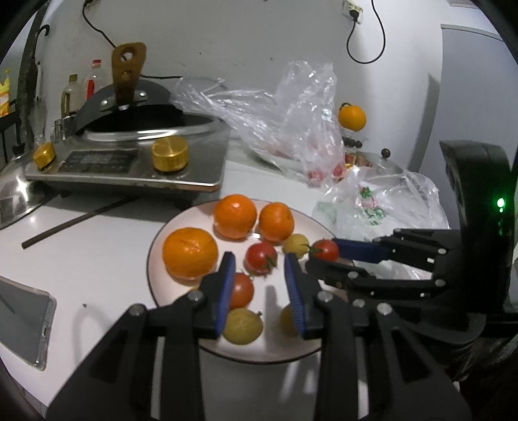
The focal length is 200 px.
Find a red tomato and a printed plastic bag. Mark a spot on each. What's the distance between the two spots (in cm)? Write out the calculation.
Red tomato: at (261, 255), depth ≈ 15.8 cm
Printed plastic bag: at (290, 127), depth ≈ 35.4 cm
Gap in the image plane ≈ 20.2 cm
Depth gap = 35.4 - 15.8 = 19.6 cm
Straight-line distance = √(gap in the image plane² + depth gap²) = √(20.2² + 19.6²) = 28.1 cm
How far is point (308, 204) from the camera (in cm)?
31.8
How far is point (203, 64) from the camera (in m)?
0.481
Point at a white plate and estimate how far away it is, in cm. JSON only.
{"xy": [272, 347], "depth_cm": 11.0}
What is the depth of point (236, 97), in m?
0.423
